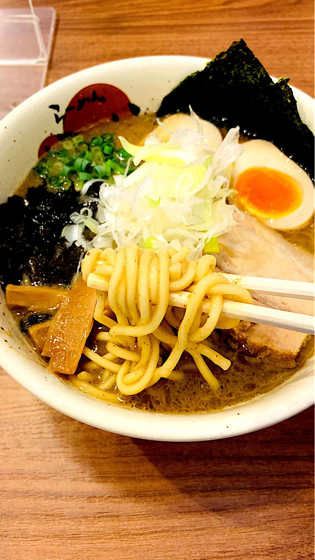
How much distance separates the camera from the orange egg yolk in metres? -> 0.297 metres
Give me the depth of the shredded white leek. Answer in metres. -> 0.271 metres
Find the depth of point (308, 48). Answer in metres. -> 0.383 metres
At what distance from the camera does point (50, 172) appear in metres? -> 0.305 metres
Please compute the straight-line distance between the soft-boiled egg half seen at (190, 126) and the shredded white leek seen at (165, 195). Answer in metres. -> 0.076 metres
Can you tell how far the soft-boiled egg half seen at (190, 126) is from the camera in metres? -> 0.324 metres
